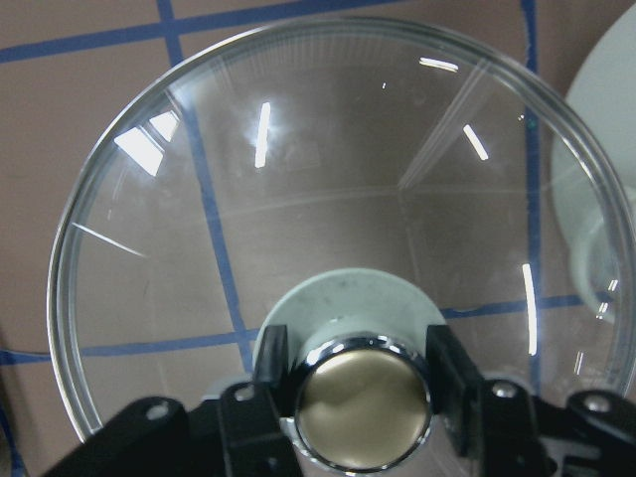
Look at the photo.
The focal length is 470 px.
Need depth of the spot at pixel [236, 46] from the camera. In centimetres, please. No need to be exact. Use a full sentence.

From where the picture was taken, the spot at pixel [236, 46] is about 18 centimetres away.

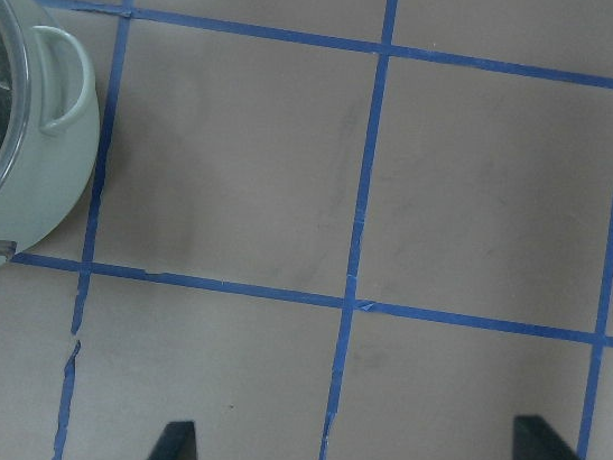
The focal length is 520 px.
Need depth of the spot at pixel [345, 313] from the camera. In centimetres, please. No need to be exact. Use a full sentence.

From where the picture was taken, the spot at pixel [345, 313] is about 48 centimetres away.

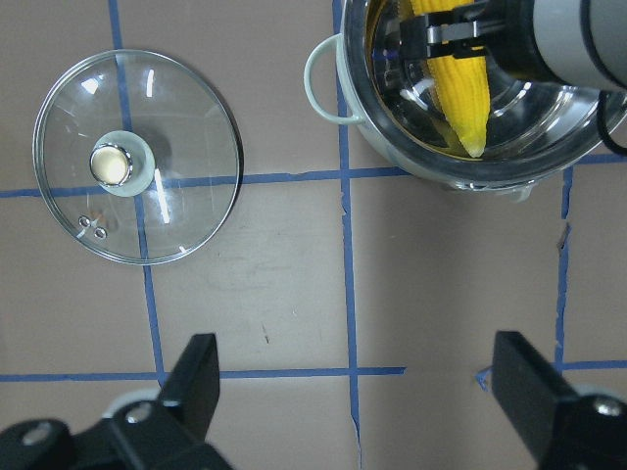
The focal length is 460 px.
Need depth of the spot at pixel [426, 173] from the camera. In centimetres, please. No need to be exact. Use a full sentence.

From where the picture was taken, the spot at pixel [426, 173] is about 39 centimetres away.

